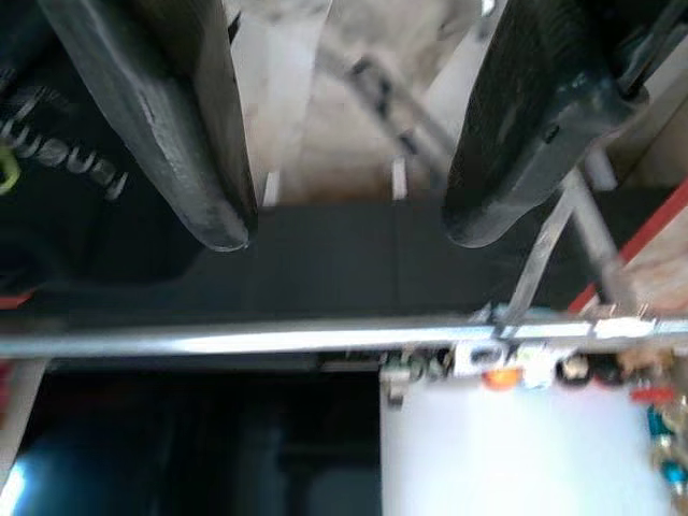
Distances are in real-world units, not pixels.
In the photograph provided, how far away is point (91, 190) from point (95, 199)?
0.036 ft

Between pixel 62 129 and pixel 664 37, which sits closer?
pixel 664 37

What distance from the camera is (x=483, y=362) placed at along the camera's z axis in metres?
0.966

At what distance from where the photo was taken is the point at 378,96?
41.15 inches

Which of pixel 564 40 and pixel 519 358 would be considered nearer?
pixel 564 40

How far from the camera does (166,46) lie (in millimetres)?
79

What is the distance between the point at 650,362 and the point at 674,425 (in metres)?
0.166

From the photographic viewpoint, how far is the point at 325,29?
903mm

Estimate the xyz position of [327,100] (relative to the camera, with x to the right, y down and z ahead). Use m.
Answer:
(-0.038, -0.412, 1.047)

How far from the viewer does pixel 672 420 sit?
1.059 metres

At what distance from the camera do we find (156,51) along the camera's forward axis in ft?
0.256

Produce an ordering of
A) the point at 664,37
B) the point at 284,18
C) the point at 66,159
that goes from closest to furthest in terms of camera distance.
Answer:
the point at 664,37 → the point at 66,159 → the point at 284,18

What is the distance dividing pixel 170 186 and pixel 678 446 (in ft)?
4.630

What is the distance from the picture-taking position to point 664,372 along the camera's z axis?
106.7 cm

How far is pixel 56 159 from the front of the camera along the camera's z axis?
19.17 inches

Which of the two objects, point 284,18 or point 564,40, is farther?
point 284,18

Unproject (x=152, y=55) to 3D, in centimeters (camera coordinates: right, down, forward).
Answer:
(-3.5, -3.9, 7.8)

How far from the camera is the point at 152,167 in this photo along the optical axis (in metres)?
0.070

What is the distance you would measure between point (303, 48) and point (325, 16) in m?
0.084

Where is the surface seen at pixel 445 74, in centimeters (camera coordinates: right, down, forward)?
(24.4, -45.8, 100.4)

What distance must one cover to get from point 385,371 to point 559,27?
970mm

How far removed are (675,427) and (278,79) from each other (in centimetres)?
129.3

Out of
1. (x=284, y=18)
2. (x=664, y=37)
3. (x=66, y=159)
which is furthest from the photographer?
(x=284, y=18)
